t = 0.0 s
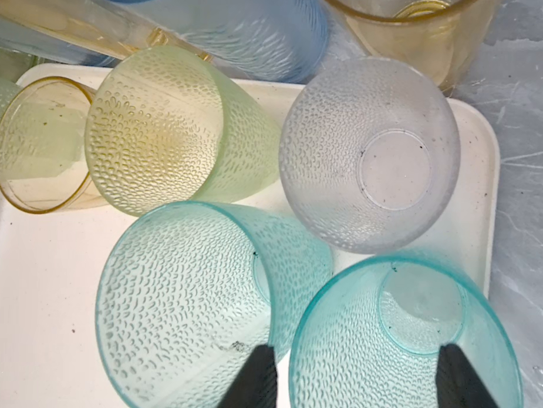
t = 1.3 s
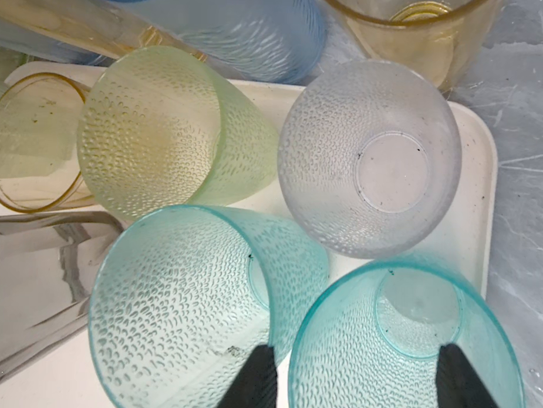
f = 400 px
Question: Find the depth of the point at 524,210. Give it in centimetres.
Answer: 21.6cm

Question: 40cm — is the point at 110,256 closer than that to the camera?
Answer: yep

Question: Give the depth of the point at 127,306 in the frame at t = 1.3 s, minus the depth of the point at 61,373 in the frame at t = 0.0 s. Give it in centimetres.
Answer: -15.5cm

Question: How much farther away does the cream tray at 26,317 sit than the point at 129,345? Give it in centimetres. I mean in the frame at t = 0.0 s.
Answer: 17.3cm

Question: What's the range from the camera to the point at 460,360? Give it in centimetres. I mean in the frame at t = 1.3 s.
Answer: 8.4cm

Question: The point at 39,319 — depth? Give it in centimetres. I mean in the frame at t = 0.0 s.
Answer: 36.3cm

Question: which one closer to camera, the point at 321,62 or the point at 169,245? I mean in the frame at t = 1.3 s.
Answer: the point at 169,245

